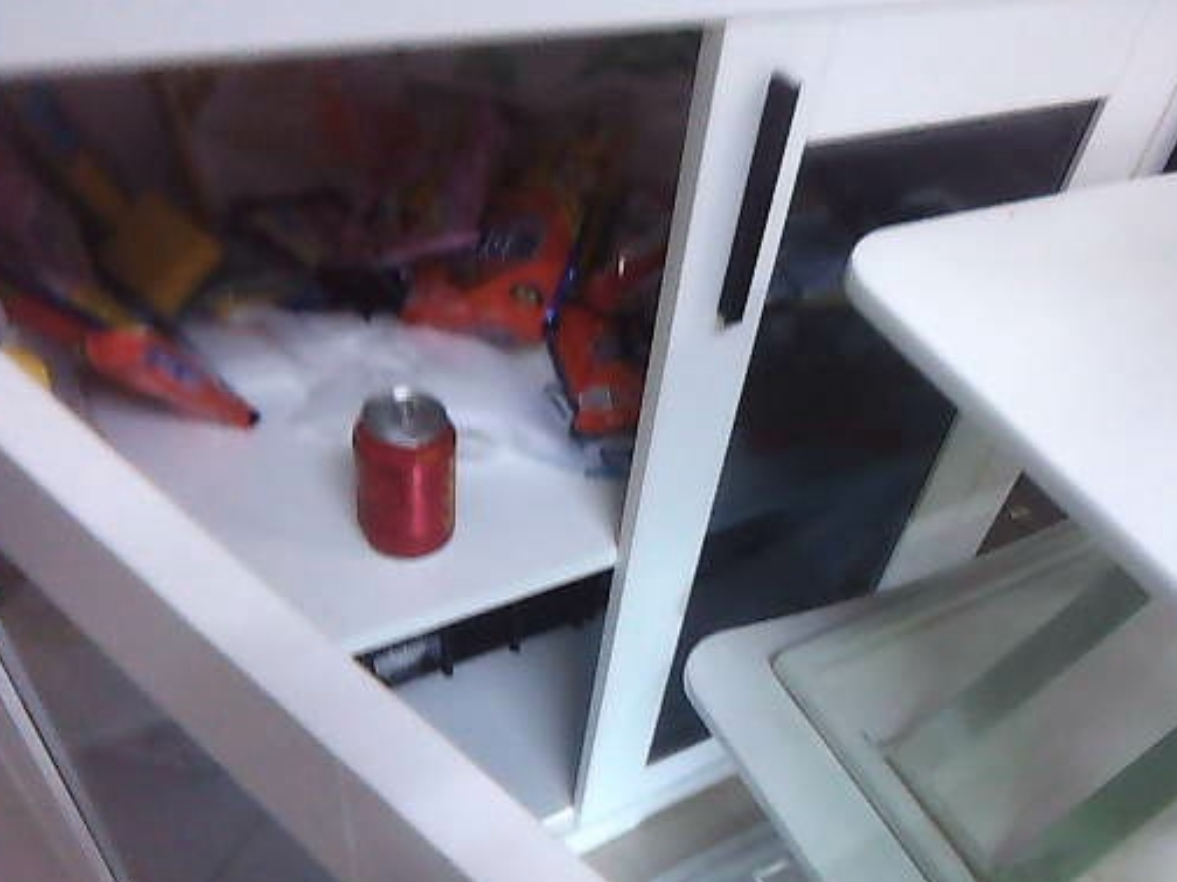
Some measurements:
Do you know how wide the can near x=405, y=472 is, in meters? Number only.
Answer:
0.064
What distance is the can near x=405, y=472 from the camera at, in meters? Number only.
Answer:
0.687
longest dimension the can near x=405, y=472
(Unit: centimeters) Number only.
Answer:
12.0
